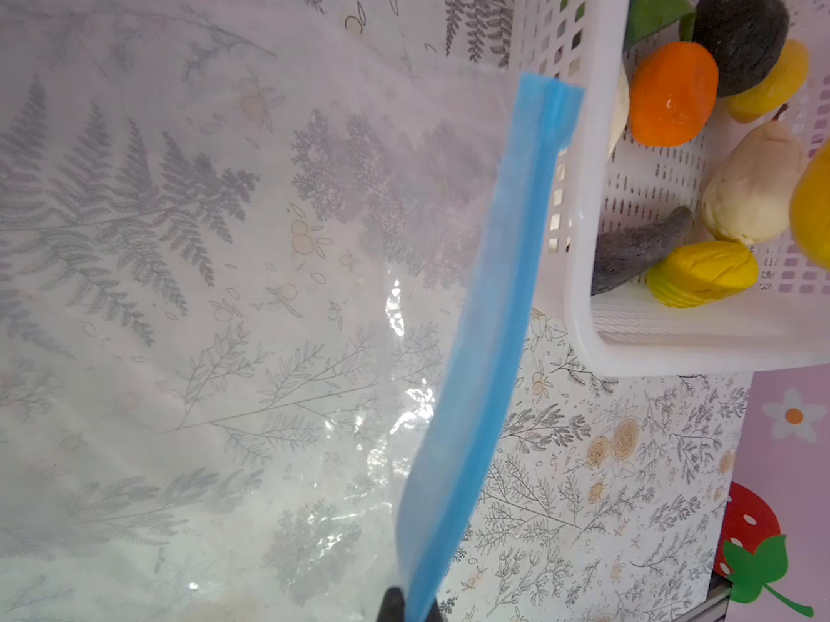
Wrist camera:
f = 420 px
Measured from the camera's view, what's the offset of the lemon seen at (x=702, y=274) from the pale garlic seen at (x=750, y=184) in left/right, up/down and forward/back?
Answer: 43 millimetres to the left; 69 millimetres down; 7 millimetres back
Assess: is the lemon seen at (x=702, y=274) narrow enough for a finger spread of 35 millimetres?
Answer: no
